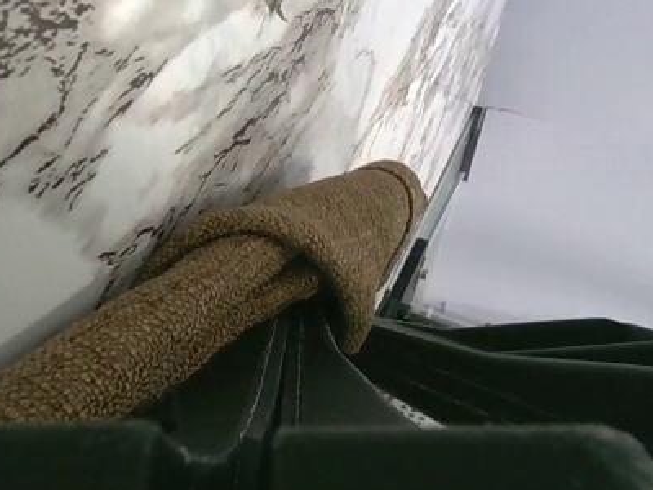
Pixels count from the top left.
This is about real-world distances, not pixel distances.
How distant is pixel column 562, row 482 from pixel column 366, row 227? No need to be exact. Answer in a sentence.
Between pixel column 366, row 227 and pixel column 562, row 482, the distance is 10 centimetres.
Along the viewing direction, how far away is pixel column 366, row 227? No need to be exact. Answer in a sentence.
The estimated depth of pixel column 366, row 227 from the camera is 14 centimetres.
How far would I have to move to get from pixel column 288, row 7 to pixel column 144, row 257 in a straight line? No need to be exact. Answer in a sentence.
Pixel column 288, row 7 and pixel column 144, row 257 sit about 5 centimetres from each other.
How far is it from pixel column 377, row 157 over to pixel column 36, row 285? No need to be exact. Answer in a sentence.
The vector from pixel column 377, row 157 to pixel column 36, row 285 has a length of 18 centimetres.
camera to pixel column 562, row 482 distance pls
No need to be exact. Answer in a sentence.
In this image, the depth of pixel column 562, row 482 is roughly 3 centimetres.
